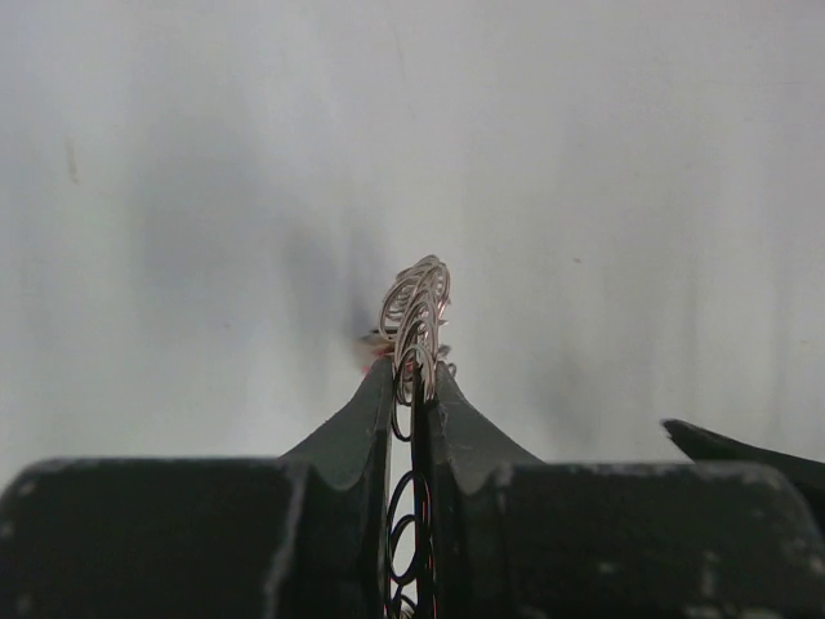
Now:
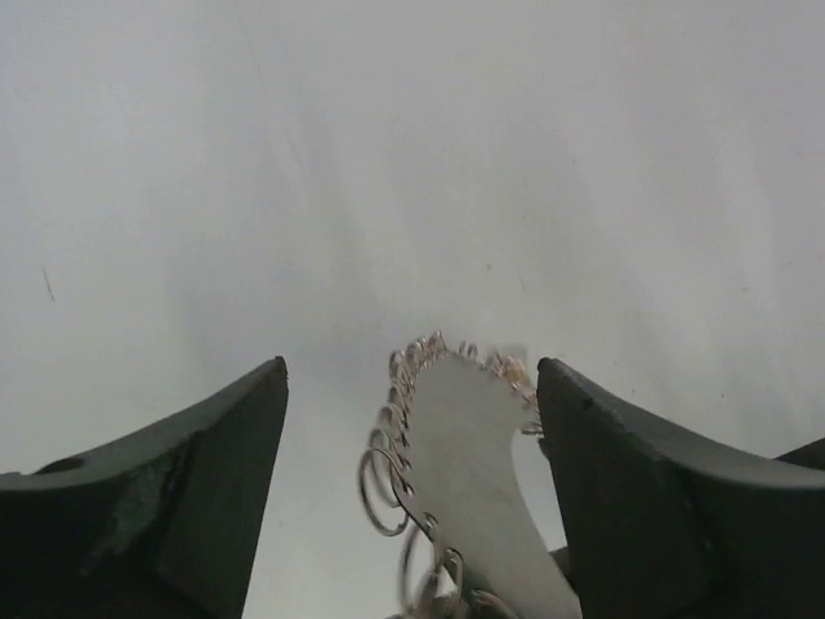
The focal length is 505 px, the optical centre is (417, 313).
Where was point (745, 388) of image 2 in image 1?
[775, 444]
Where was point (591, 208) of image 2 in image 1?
[688, 229]
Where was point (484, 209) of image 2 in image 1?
[587, 204]
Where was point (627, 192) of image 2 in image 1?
[725, 221]
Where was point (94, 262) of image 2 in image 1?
[144, 158]
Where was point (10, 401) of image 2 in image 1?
[11, 307]
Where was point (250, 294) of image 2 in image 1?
[321, 240]
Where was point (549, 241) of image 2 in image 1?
[641, 255]
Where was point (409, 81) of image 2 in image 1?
[545, 36]
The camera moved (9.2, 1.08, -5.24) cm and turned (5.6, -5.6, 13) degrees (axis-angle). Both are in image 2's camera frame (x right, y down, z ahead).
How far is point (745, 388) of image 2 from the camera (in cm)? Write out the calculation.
In image 1: (775, 444)
Lens distortion: small
Without the rotation = (775, 444) rotated by (-5.6, 5.6, -13) degrees = (894, 411)
Shift in x = 894 - 745 = 149 px
Pixels from centre = 894 - 417 = 477 px
Depth = (focal length * move right - pixels from centre * move ahead) / shift = (505 * 9.2 - 477 * (-5.24)) / 149 = (4646 - (-2499.48)) / 149 = 7145.48 / 149 = 48.0 cm
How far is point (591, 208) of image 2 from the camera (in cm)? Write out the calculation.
In image 1: (688, 229)
Lens distortion: small
Without the rotation = (688, 229) rotated by (-5.6, 5.6, -13) degrees = (727, 209)
Shift in x = 727 - 591 = 136 px
Pixels from centre = 727 - 417 = 310 px
Depth = (focal length * move right - pixels from centre * move ahead) / shift = (505 * 9.2 - 310 * (-5.24)) / 136 = (4646 - (-1624.4)) / 136 = 6270.4 / 136 = 46.1 cm
